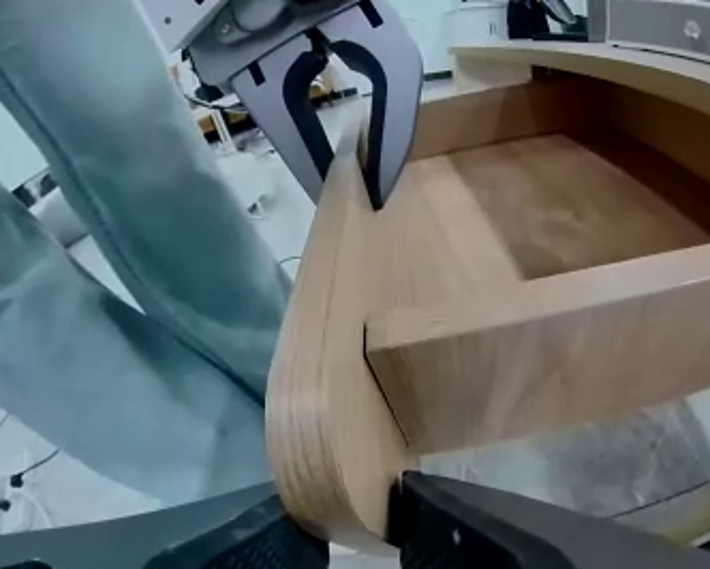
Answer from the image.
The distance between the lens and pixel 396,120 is 168 millimetres.
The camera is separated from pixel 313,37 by 156 millimetres.
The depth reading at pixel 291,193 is 1385 millimetres.
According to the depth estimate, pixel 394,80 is 158 millimetres from the camera.
